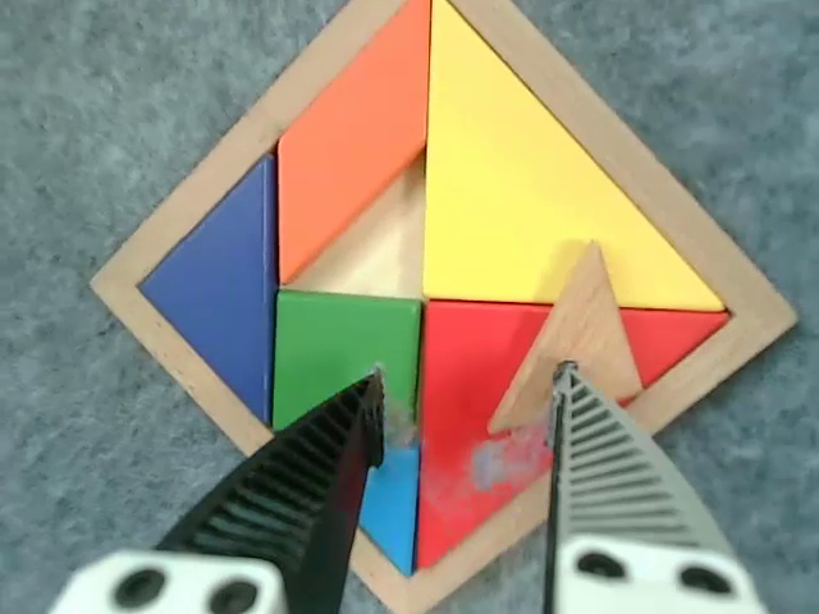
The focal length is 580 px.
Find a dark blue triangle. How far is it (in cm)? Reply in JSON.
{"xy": [214, 284], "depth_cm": 14.5}
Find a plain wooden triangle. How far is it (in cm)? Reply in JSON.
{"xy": [581, 331], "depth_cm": 13.0}
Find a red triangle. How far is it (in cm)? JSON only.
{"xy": [476, 342], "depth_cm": 13.6}
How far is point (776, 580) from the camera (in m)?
0.143
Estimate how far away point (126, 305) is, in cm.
14.9
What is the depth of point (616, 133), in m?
0.129
